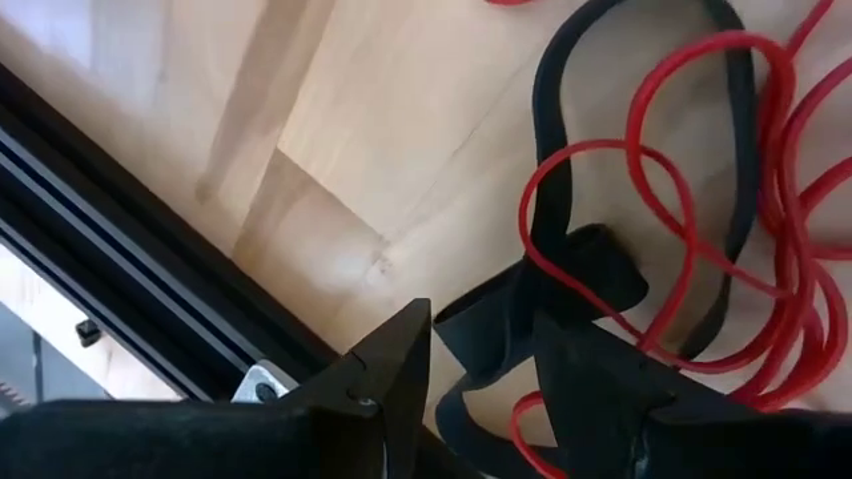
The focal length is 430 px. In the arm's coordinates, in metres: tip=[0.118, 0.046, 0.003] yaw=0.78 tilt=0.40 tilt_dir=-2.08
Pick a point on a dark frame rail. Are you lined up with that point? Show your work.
Dark frame rail: at (147, 253)
Spot straight below the gripper: (469, 319)
Offset right in the image ~ -0.116 m
Offset up in the image ~ -0.002 m
Image right, in the arm's axes = (cos(yaw), sin(yaw)) = (cos(0.78), sin(0.78)) = (0.711, 0.703)
Image up, in the arm's axes = (-sin(yaw), cos(yaw)) = (-0.703, 0.711)
Move = offset right * image right + offset up * image up = -0.116 * (0.711, 0.703) + (-0.002) * (-0.703, 0.711) = (-0.081, -0.083) m
Goal = tip + move = (0.118, 0.046) + (-0.081, -0.083) = (0.037, -0.037) m
Length of the move = sqrt((-0.081)**2 + (-0.083)**2) = 0.116 m
Lined up (within 0.02 m)? 0.116 >= 0.02, so no
